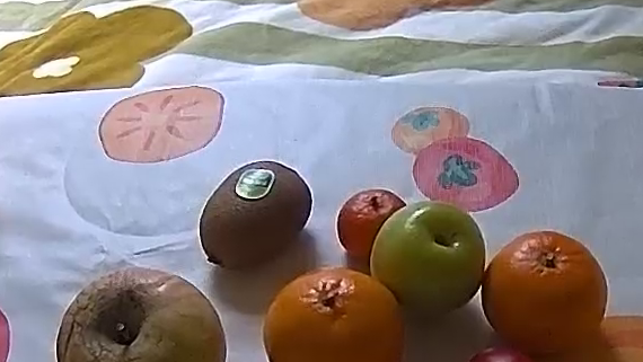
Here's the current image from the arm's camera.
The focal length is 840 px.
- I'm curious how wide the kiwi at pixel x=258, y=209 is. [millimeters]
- Looks like 61mm.
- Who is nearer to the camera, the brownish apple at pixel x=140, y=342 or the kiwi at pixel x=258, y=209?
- The brownish apple is nearer.
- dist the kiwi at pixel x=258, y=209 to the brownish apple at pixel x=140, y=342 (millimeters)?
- ~108mm
